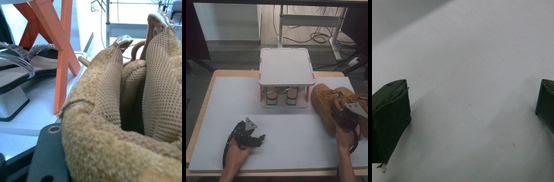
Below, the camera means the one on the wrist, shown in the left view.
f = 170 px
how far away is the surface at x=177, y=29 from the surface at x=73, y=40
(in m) 1.02 m
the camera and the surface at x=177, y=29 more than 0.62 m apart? yes
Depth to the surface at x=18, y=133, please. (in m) 0.24 m
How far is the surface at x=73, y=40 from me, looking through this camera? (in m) 1.69 m
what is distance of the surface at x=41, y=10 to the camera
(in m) 0.18 m
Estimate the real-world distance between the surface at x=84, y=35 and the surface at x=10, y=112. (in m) 1.73 m
